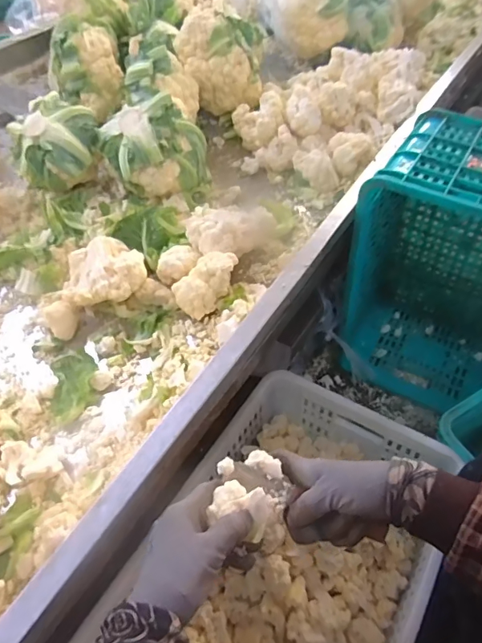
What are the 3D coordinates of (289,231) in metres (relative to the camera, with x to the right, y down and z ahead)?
(0.093, -0.163, 0.842)

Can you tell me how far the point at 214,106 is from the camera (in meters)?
1.088

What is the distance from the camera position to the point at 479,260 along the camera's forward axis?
1.047 meters

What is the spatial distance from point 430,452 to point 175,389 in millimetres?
406

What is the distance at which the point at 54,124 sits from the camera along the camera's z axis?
881 mm

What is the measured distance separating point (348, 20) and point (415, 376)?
1060mm

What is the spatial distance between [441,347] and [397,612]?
0.703 metres

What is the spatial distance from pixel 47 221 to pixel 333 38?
3.281ft

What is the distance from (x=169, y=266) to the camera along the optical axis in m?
0.727

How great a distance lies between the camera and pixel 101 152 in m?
0.919

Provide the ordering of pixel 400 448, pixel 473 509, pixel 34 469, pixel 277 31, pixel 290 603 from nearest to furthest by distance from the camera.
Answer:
pixel 473 509
pixel 34 469
pixel 290 603
pixel 400 448
pixel 277 31

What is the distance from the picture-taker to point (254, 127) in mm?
1018

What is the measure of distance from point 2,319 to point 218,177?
0.523m

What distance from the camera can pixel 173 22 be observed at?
1230mm

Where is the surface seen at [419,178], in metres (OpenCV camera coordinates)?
(0.293, -0.231, 0.724)

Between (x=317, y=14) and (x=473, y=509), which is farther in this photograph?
(x=317, y=14)

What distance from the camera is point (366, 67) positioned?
1055mm

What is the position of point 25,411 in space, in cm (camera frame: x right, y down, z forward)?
(-27.9, 12.0, 62.7)

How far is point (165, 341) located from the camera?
0.681 metres

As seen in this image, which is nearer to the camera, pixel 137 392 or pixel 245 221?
pixel 137 392

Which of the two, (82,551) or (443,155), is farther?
(443,155)

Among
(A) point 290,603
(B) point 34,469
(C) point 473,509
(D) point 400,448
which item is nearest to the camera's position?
(C) point 473,509

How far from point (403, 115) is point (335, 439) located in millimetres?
758
